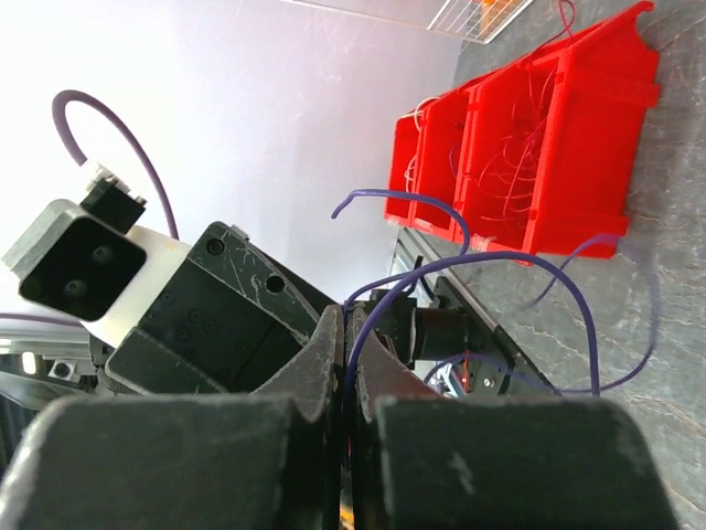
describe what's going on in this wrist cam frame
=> Dark gripper jaws at the bottom of the frame are closed around a purple cable that loops out over a grey, marbled surface. A black and white robot arm section with a cable on it sits at left against a pale wall. Red bins with thin wires inside are at upper right, and the view looks rotated sideways.
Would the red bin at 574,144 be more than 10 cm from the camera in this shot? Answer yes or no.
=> Yes
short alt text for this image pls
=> Robot gripper holding a purple cable near red bins
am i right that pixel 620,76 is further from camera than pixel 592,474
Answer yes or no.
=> Yes
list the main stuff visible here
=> gripper jaws, purple cable, red bins, thin wires, robot arm parts, metal rail, white wire rack, grey marbled surface
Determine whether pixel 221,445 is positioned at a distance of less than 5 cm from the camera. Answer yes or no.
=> Yes
